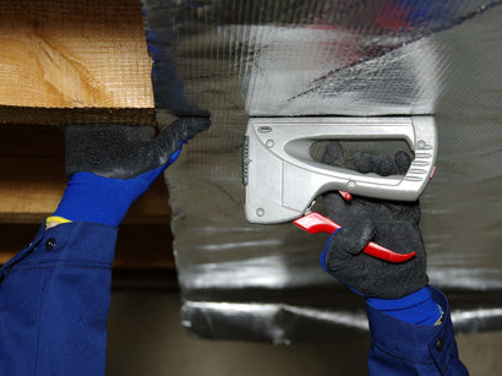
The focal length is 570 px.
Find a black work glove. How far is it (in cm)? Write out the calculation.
Pixel: (374, 229)
Endpoints: (337, 142), (389, 298)
Apparent size = √((389 − 337)² + (298 − 142)²) = 164 px
Real size ≈ 15.6 cm
Depth = focal length × real size ÷ apparent size = 570 × 15.6 ÷ 164 = 54.2 cm
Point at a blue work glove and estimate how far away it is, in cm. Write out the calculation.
Pixel: (118, 165)
Endpoints: (54, 213), (207, 118)
Apparent size = √((207 − 54)² + (213 − 118)²) = 180 px
Real size ≈ 16.7 cm
Depth = focal length × real size ÷ apparent size = 570 × 16.7 ÷ 180 = 52.9 cm
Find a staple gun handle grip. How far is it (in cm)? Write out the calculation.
Pixel: (331, 227)
Endpoints: (298, 218), (408, 260)
Apparent size = √((408 − 298)² + (260 − 218)²) = 118 px
Real size ≈ 10.8 cm
Depth = focal length × real size ÷ apparent size = 570 × 10.8 ÷ 118 = 52.2 cm
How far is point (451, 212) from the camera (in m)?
0.639
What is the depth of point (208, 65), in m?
0.431
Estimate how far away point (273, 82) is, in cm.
45.3
